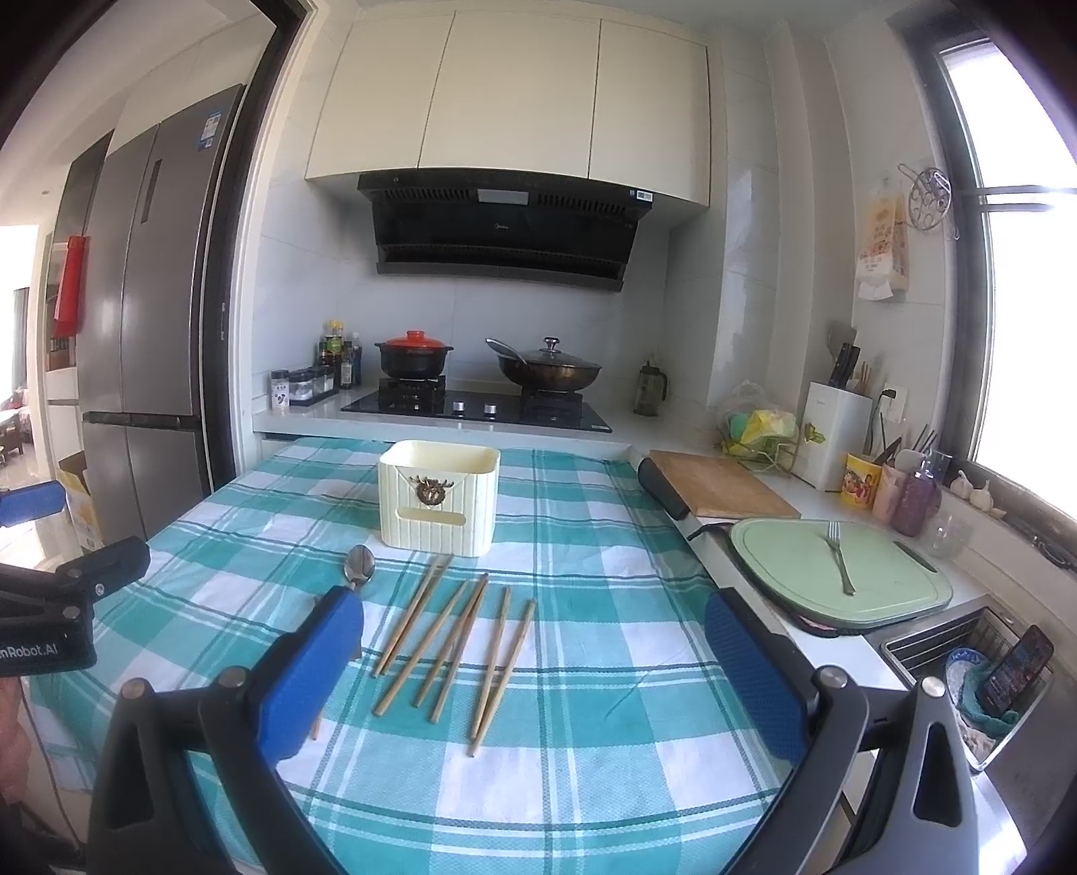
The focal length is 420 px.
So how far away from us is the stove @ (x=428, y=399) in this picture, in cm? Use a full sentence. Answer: Measured from the camera, the stove @ (x=428, y=399) is 121.2 cm away.
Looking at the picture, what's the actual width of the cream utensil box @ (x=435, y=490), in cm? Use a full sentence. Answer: The cream utensil box @ (x=435, y=490) is approximately 16.2 cm in width.
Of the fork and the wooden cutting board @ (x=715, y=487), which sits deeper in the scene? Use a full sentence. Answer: In terms of distance to the camera, between the fork and the wooden cutting board @ (x=715, y=487) the larger belongs to the wooden cutting board.
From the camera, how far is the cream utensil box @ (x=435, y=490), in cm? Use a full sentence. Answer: The distance between the lens and the cream utensil box @ (x=435, y=490) is 53.4 cm.
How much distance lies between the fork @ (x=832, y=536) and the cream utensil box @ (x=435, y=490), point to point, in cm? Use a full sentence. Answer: The direct distance between the fork @ (x=832, y=536) and the cream utensil box @ (x=435, y=490) works out to 61.7 cm.
